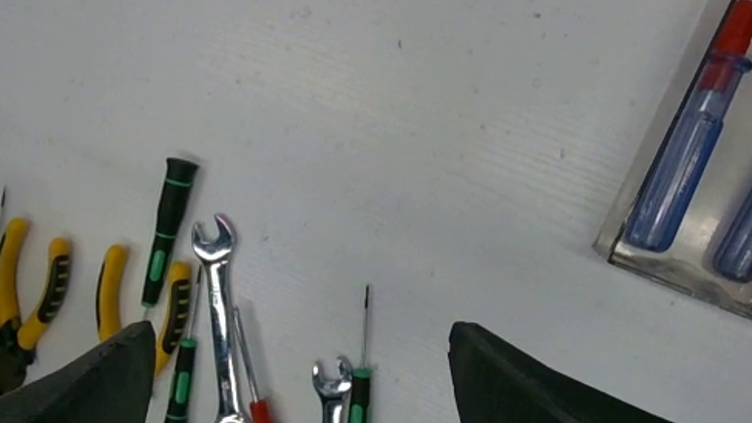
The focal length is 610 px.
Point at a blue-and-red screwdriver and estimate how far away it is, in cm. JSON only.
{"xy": [675, 175], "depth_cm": 28.0}
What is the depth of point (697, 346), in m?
0.30
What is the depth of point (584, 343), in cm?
31.8
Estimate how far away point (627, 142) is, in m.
0.31
